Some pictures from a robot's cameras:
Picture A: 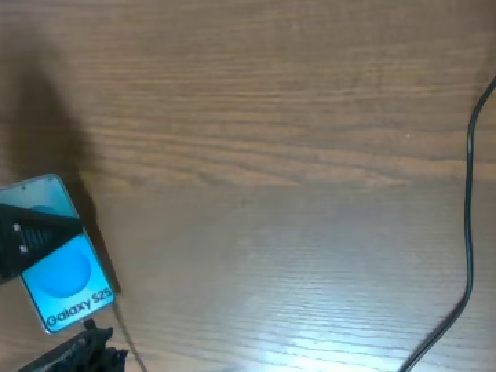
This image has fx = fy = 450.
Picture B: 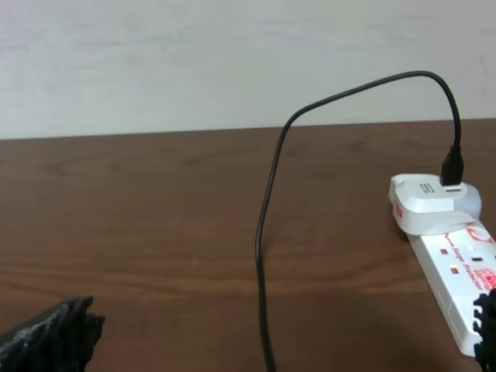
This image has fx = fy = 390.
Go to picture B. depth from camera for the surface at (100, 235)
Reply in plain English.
About 417 millimeters.

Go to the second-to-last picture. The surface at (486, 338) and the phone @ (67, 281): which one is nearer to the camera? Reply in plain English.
It's the surface at (486, 338).

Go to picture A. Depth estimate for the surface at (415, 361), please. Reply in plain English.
Roughly 386 millimeters from the viewpoint.

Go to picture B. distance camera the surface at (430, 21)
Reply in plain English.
525 millimeters from the camera.

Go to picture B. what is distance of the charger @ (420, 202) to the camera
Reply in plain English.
About 319 millimeters.

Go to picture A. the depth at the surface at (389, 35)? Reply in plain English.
Somewhere near 397 millimeters.

